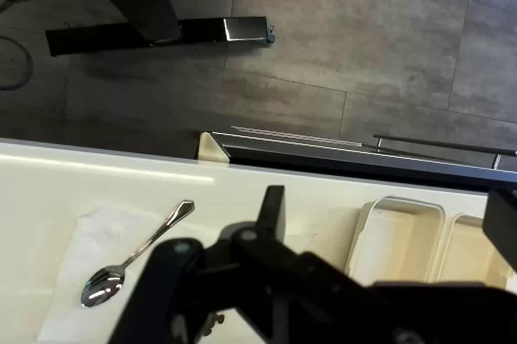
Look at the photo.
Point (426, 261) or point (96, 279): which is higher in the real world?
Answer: point (426, 261)
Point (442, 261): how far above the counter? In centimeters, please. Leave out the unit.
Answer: 3.1
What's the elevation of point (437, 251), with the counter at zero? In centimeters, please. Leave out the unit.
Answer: 3.2
